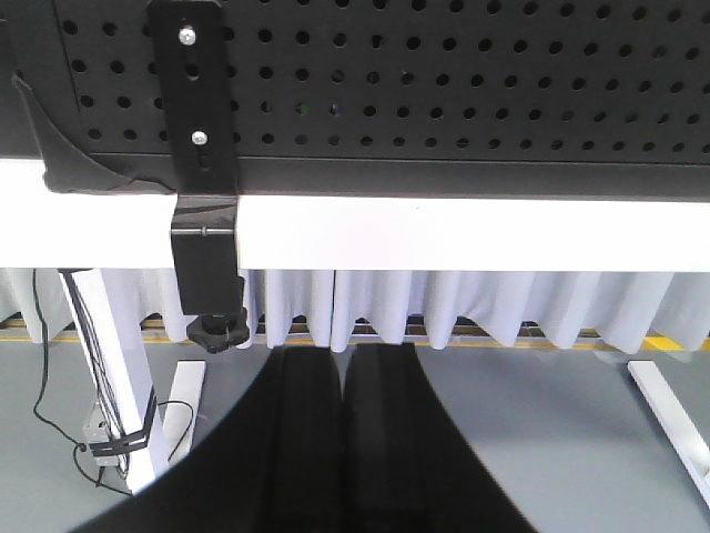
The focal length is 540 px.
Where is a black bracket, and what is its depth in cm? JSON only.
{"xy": [185, 28], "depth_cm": 22.4}
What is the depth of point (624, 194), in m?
0.296
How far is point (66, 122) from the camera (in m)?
0.251
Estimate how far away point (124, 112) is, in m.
0.250
